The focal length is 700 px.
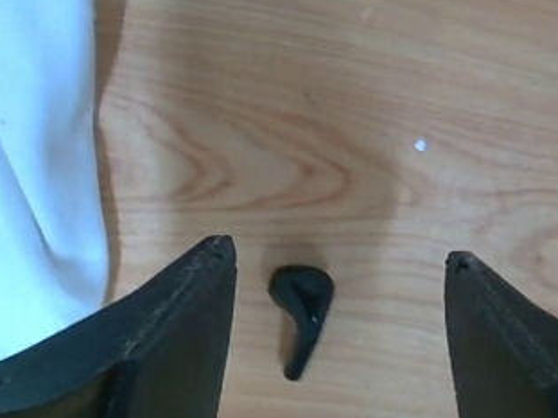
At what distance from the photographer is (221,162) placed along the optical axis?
0.562 feet

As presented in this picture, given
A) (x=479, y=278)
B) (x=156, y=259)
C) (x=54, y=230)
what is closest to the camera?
(x=479, y=278)

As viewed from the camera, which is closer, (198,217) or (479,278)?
(479,278)

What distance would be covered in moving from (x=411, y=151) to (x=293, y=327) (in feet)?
0.182

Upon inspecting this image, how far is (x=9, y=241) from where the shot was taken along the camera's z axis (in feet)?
0.520

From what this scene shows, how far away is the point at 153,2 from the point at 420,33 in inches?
2.45

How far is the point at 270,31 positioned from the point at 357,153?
3.6 cm

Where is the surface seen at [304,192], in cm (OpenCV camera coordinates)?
(0.6, -0.4, 17.4)

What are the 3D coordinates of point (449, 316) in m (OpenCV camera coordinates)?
(0.033, 0.021, 0.136)

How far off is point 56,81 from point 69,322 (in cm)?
5.5

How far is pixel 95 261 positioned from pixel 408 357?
0.279ft

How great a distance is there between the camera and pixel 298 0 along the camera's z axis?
160mm

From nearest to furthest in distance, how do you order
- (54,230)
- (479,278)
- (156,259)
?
1. (479,278)
2. (54,230)
3. (156,259)

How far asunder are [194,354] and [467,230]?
92 mm

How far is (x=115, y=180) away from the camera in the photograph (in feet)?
0.565

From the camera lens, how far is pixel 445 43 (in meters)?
0.164

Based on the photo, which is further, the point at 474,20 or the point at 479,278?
the point at 474,20

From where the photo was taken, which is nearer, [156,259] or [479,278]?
[479,278]

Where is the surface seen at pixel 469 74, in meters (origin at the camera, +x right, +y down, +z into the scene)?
(0.046, -0.033, 0.166)

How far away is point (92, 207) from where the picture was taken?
0.165 m

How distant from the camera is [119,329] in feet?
0.318

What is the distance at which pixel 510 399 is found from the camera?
86 mm

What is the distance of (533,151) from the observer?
17.2cm
